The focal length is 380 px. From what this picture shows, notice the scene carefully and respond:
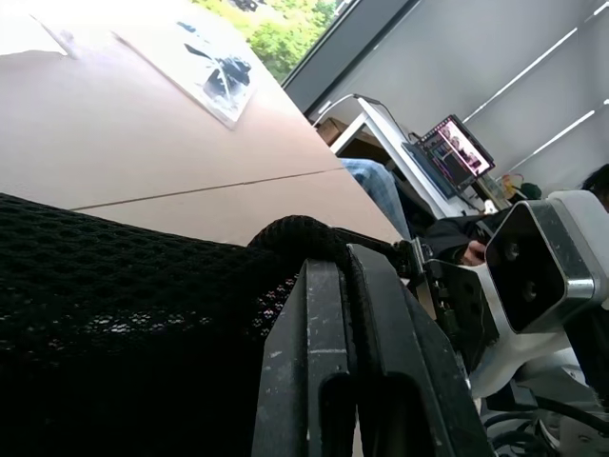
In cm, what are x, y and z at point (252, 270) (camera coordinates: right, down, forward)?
(-1.3, 1.0, 9.7)

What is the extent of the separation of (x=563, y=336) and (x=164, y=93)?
1.374 feet

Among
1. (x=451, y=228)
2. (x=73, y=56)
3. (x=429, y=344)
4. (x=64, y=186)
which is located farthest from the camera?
(x=451, y=228)

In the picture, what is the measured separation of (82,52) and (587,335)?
43.0cm

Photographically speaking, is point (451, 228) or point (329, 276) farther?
point (451, 228)

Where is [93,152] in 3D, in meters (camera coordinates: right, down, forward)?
(-0.162, -0.060, 0.287)

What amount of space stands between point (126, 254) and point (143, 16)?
1.669 feet

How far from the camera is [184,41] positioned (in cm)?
52.1

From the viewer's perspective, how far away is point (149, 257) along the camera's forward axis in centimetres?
9.6

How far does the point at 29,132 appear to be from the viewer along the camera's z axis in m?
0.256

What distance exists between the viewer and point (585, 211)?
129mm

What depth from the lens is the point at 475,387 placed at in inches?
6.69

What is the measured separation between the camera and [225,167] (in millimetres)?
413

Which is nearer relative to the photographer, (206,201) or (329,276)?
(329,276)

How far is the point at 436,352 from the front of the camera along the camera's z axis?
6.5cm

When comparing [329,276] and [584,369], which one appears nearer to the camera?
[329,276]

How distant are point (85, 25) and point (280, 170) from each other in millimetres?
265

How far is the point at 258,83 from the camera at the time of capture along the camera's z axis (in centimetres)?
64.6

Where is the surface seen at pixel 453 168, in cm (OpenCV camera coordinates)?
(65.8, -27.4, 164.9)

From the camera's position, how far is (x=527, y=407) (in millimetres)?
187

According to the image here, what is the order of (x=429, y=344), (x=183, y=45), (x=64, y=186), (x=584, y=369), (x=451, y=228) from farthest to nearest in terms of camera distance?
(x=451, y=228) > (x=183, y=45) > (x=64, y=186) > (x=584, y=369) > (x=429, y=344)

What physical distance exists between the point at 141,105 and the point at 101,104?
0.048 m

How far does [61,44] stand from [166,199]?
0.177 meters
